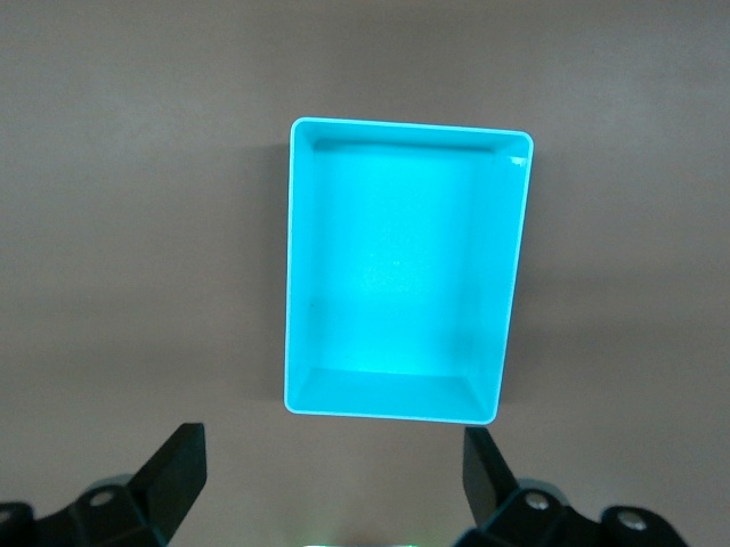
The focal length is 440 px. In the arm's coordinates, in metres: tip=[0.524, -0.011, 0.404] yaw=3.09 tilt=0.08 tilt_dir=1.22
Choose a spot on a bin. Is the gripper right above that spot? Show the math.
Bin: at (292, 274)
Where the gripper would land: (362, 264)
Gap right in the image ≈ -0.071 m
Gap up in the image ≈ 0.004 m
Image right, in the arm's axes = (cos(yaw), sin(yaw)) = (cos(3.09), sin(3.09)) = (-0.999, 0.052)
Image up, in the arm's axes = (-sin(yaw), cos(yaw)) = (-0.052, -0.999)
Move = gap right × image right + gap up × image up = -0.071 × (-0.999, 0.052) + 0.004 × (-0.052, -0.999) = (0.071, -0.008) m
Target = tip + move = (0.524, -0.011) + (0.071, -0.008) = (0.595, -0.019) m
Length of the move = √(0.071² + (-0.008)²) = 0.071 m
Lined up (within 0.02 m)? 0.071 ≥ 0.02, so no
